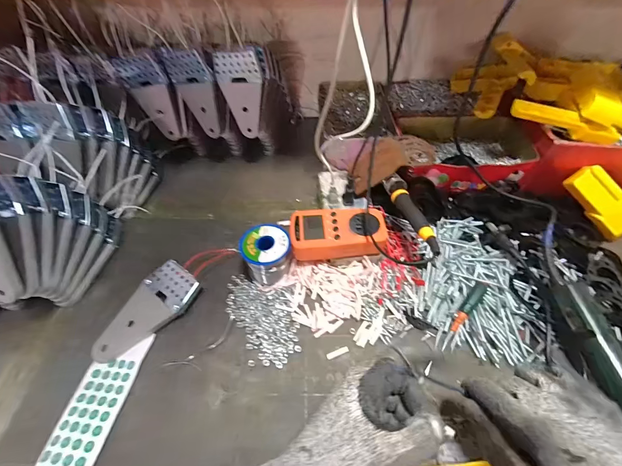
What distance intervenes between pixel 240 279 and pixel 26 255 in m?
0.24

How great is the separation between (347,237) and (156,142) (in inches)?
16.71

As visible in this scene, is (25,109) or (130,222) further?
(130,222)

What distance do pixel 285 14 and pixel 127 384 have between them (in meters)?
0.63

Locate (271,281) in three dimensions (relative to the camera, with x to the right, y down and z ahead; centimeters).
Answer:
(-5.4, 6.7, 41.5)

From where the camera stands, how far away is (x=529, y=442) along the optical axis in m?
0.21

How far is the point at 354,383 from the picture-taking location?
0.21 meters

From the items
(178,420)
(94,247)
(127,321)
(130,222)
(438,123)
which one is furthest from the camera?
(438,123)

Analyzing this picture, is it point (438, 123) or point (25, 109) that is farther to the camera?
point (438, 123)

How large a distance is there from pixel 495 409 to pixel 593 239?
403 mm

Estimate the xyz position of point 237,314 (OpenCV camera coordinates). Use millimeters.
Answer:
(-96, 107, 389)

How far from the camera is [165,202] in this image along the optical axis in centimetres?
53.4

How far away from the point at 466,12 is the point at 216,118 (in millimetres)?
483

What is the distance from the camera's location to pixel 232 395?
0.34m

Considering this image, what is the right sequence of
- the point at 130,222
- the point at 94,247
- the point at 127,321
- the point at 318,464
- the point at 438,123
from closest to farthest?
the point at 318,464, the point at 127,321, the point at 94,247, the point at 130,222, the point at 438,123

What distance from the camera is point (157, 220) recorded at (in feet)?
1.65

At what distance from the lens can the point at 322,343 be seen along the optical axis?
36.8 cm

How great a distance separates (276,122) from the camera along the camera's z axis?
0.58 m

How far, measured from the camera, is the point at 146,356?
1.162ft

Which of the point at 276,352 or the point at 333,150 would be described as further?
the point at 333,150

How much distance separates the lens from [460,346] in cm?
36.3

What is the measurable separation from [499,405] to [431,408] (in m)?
0.12

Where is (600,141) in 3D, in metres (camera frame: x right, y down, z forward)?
(0.421, -0.134, 0.434)
